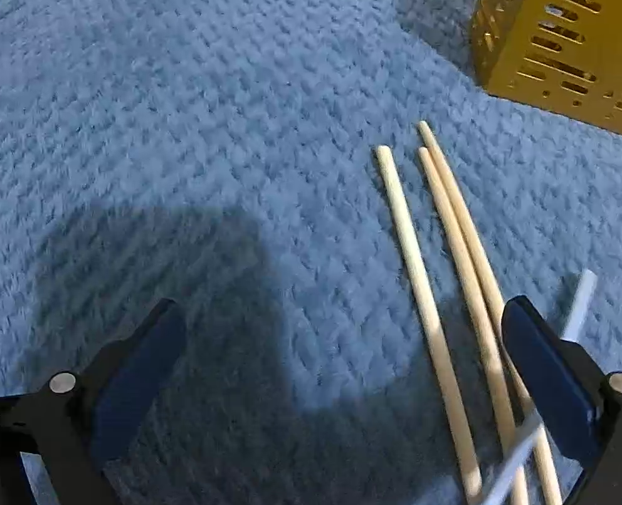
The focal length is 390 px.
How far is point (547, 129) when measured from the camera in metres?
0.18

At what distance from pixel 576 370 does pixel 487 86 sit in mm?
168

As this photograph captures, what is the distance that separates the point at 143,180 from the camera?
5.97 inches

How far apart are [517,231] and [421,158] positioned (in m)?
0.05

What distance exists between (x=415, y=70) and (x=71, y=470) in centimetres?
22.0

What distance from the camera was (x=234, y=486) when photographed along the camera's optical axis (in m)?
0.10

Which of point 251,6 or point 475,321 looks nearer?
point 475,321

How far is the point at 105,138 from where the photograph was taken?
0.16 metres

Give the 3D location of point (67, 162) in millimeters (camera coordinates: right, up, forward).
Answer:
(-116, 37, 154)

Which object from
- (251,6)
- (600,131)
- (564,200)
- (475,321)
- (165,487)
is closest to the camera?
(165,487)

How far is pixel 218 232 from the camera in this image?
0.471 feet

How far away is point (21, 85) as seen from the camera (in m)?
0.18

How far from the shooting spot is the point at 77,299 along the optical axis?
12.8 centimetres

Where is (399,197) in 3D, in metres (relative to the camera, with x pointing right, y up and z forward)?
(0.035, 0.021, 0.148)

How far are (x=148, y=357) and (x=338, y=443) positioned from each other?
0.06 meters

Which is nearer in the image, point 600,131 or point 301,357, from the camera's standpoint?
point 301,357

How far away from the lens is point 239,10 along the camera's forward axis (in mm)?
210

